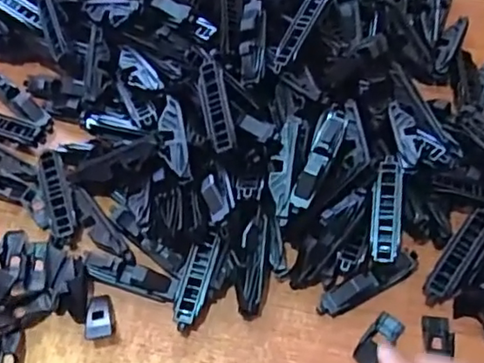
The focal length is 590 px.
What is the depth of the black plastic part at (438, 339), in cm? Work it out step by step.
Edge pixels: (438, 316), (438, 355)
Physical span ≈ 2.7 cm
Span in the image = 355 − 316 = 39 px
Distance = focal length × physical span ÷ span in the image = 590 × 2.7 ÷ 39 = 40.8 cm
